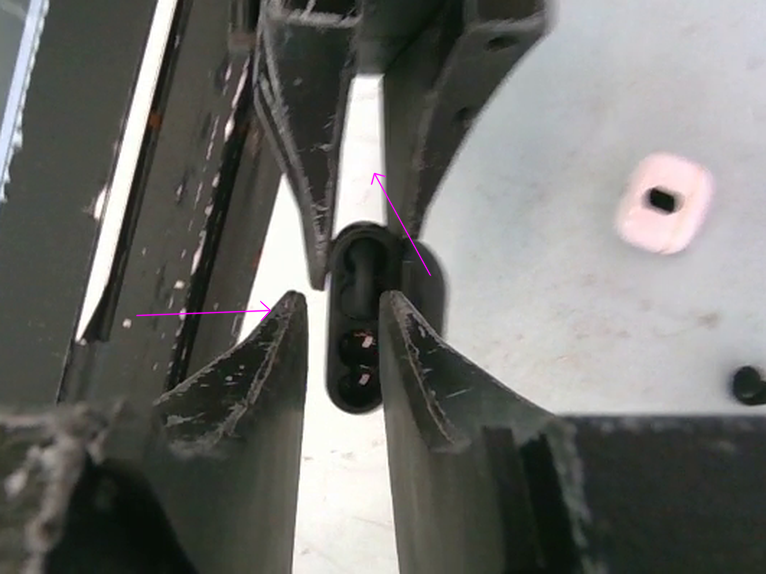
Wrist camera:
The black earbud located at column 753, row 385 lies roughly 33 centimetres from the fingertips.
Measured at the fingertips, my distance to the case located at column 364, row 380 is 7 centimetres.
